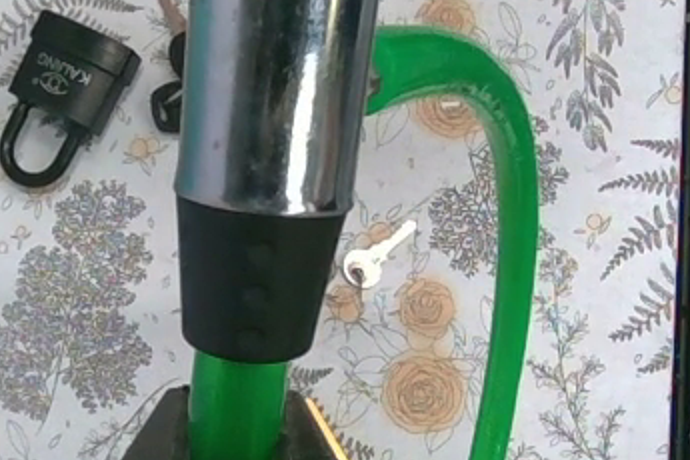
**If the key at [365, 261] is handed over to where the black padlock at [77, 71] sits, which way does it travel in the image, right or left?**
Left.

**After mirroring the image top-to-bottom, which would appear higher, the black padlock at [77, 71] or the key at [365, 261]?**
The key.

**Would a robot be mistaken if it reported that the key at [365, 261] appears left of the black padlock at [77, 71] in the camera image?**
Yes.

